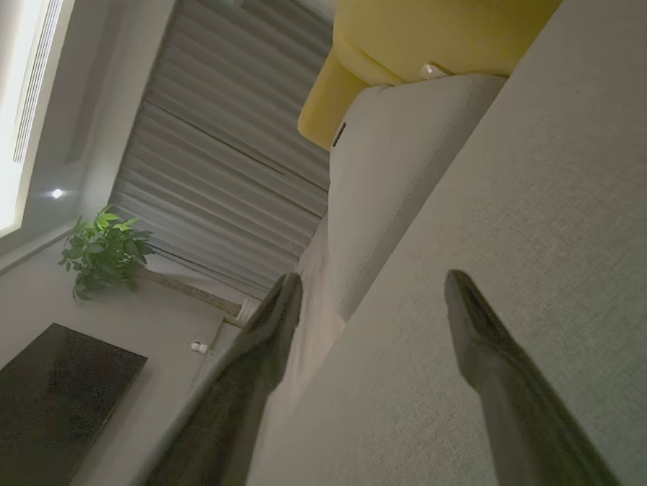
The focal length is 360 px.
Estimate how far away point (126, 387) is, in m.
2.459
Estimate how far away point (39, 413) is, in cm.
203.0
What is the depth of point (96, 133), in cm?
338.9
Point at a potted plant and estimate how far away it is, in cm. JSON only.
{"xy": [104, 252], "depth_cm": 303.2}
